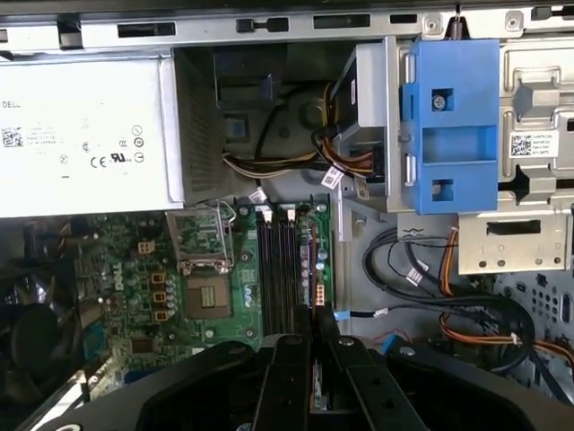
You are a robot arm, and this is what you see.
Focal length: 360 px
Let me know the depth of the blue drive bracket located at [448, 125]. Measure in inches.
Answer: 6.7 inches.
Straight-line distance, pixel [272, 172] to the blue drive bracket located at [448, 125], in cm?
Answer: 18.1 centimetres.
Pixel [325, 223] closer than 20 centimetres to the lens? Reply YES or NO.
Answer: NO.
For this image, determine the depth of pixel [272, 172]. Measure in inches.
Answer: 12.8 inches.
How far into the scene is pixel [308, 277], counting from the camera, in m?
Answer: 0.328 metres.
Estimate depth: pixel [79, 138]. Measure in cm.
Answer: 18.1 centimetres.
